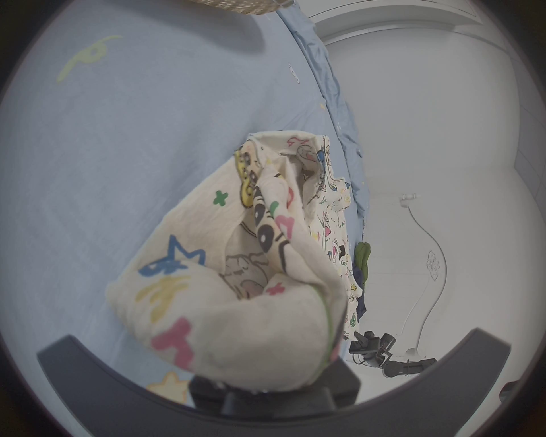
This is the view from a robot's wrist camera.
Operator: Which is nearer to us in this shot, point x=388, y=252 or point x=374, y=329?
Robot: point x=374, y=329
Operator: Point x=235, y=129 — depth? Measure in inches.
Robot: 4.3 inches
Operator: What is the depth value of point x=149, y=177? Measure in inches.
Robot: 2.5 inches
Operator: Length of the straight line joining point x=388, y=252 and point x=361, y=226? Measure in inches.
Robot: 11.5 inches
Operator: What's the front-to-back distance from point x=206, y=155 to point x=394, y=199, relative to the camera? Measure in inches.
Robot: 42.9 inches
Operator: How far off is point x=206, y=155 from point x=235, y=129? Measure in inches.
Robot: 1.5 inches
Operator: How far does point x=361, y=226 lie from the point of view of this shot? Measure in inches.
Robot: 40.2 inches
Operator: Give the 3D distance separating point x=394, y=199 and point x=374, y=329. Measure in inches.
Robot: 45.2 inches
